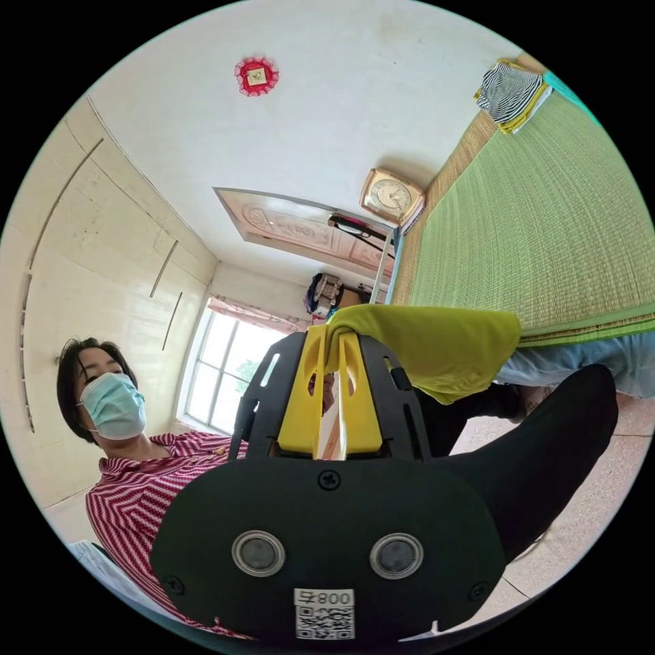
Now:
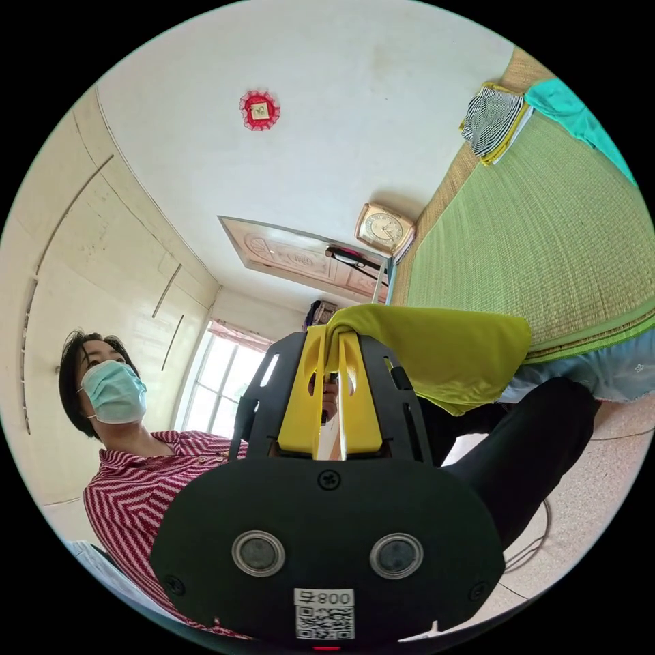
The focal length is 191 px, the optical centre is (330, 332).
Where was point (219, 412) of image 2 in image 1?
[221, 389]
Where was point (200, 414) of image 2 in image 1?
[203, 392]
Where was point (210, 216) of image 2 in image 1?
[205, 189]
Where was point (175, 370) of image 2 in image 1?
[175, 349]
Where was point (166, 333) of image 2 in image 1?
[165, 312]
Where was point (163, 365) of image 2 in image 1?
[163, 344]
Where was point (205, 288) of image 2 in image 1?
[203, 264]
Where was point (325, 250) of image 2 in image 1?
[328, 220]
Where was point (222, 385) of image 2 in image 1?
[223, 361]
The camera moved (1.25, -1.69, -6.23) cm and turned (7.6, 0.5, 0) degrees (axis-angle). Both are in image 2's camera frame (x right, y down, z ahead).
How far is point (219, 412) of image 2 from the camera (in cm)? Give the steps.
In image 1: (221, 389)
Lens distortion: too large to triangulate
Estimated depth: about 304.1 cm
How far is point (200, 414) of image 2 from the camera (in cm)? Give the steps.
In image 1: (203, 392)
Lens distortion: too large to triangulate
Estimated depth: about 297.6 cm
